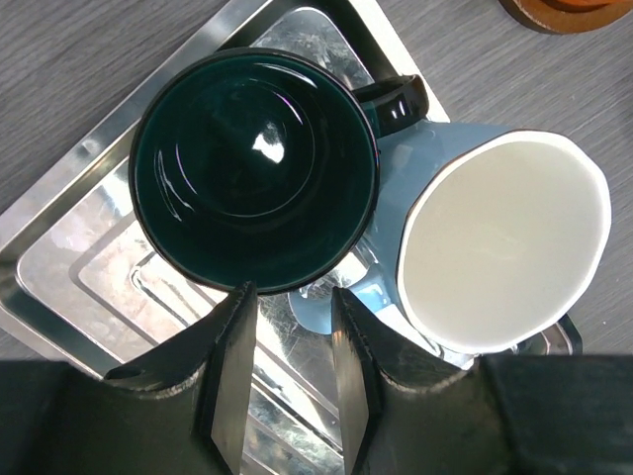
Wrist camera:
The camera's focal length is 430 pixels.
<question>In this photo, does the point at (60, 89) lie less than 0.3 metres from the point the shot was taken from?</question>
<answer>Yes</answer>
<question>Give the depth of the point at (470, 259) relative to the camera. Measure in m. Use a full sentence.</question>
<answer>The camera's distance to the point at (470, 259) comes out to 0.170 metres.</answer>
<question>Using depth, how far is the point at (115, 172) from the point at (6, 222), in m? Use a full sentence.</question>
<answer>The distance of the point at (115, 172) from the point at (6, 222) is about 0.058 metres.</answer>
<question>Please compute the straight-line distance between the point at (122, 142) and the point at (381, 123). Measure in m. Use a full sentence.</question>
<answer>Taking depth into account, the point at (122, 142) and the point at (381, 123) are 0.129 metres apart.</answer>
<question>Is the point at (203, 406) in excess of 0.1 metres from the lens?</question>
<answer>No</answer>
